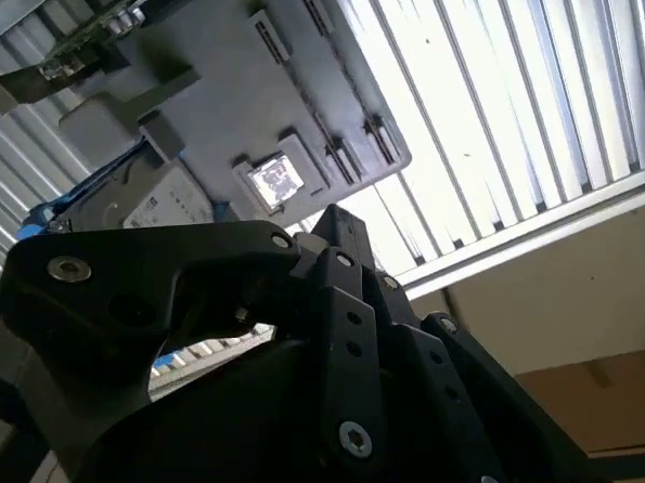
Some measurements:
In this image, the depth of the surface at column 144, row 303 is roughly 7.4 cm.
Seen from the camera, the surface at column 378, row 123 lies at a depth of 33.8 cm.
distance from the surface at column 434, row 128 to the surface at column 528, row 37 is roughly 9.2 cm
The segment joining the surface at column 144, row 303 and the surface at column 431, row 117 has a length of 31.8 cm.
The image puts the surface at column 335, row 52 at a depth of 31.3 cm.
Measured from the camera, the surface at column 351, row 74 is 32.1 cm away.
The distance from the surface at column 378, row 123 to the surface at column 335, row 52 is 6.3 cm.
